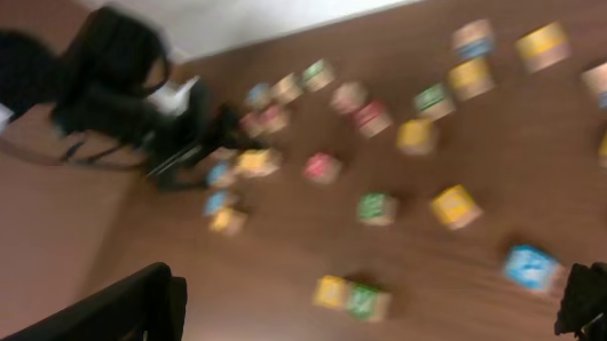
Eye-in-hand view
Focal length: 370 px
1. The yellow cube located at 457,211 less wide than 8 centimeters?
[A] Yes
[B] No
[A] Yes
